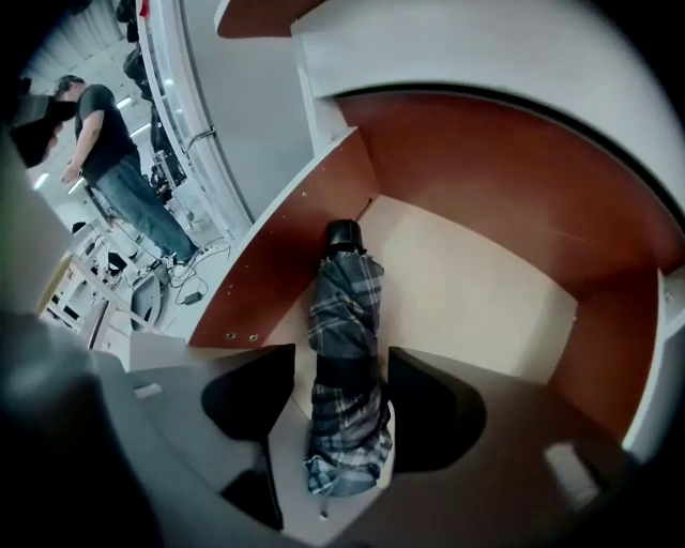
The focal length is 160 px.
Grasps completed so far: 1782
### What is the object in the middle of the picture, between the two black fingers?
A folded umbrella

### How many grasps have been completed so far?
1782 grasps

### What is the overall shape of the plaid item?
Long and narrow

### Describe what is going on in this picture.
A gripper with two black fingers is positioned around a folded plaid umbrella inside an open drawer with reddish-brown sides and a pale bottom. In the background at the upper left, a person in a dark T-shirt stands in a bright room with cables on the floor.

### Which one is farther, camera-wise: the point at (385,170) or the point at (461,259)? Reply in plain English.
The more distant is the point at (385,170).

